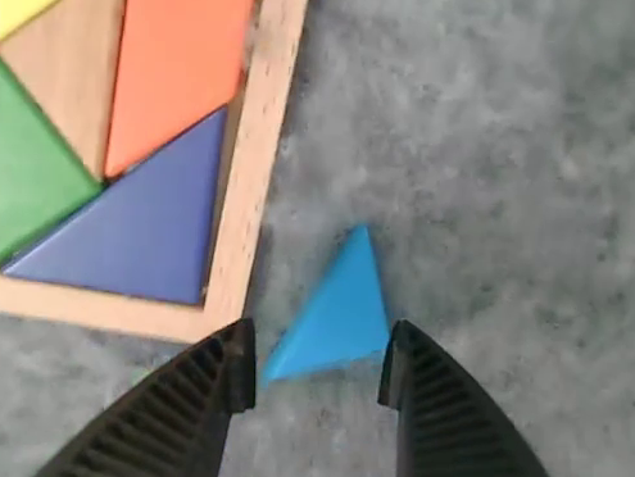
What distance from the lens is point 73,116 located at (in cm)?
13.2

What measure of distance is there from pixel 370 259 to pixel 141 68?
73mm

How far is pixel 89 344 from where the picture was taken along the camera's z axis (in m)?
0.156

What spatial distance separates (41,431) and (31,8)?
11.3 centimetres

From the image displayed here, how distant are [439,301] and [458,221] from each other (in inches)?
0.93

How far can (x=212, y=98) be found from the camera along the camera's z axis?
0.136 m

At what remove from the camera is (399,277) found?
16.3 cm

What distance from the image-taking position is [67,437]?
163mm

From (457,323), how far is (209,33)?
10.3 cm

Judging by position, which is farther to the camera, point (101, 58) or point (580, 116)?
point (580, 116)

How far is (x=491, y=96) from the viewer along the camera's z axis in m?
0.150

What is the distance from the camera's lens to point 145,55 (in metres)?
0.131

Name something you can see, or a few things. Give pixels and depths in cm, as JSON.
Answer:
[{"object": "square wooden tray", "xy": [262, 130], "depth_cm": 14.1}]

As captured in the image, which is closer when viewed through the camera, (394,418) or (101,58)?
(101,58)

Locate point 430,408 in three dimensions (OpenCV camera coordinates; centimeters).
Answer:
(1.9, 2.9, 10.1)

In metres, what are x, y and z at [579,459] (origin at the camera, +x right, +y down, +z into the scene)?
(0.082, 0.070, 0.189)

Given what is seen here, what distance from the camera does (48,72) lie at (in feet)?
0.421

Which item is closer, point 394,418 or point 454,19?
point 454,19
